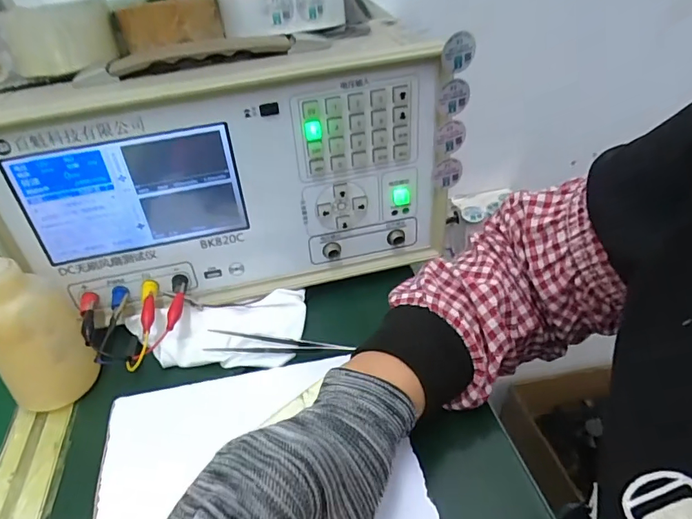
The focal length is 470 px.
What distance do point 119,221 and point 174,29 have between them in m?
0.157

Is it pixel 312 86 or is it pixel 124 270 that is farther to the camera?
pixel 124 270

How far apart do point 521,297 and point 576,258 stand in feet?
0.159

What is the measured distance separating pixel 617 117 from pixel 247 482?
0.645 m

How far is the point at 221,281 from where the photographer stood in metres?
0.405

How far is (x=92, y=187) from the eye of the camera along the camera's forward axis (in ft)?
1.100

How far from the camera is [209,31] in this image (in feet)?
1.225

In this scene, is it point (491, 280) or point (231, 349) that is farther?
point (231, 349)

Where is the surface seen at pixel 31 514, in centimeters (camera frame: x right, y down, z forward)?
(-19.7, 16.0, 28.3)

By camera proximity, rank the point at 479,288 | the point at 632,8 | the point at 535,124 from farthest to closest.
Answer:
the point at 535,124, the point at 632,8, the point at 479,288

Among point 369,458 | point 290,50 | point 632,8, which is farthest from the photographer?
point 632,8

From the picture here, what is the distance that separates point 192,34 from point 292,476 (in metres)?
0.334

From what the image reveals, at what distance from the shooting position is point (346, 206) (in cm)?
39.5

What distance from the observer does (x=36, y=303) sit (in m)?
0.313

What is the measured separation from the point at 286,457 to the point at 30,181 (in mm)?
272

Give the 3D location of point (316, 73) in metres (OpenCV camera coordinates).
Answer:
(-0.020, -0.127, 0.323)

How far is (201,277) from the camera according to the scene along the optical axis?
39.8 centimetres

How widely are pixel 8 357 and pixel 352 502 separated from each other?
0.859 ft

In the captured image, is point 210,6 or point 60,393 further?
point 210,6

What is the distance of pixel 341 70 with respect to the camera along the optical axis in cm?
32.6

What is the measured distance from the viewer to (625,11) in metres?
0.512

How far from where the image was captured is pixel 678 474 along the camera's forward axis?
7.56 inches

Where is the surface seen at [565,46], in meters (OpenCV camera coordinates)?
(0.235, -0.229, 0.525)
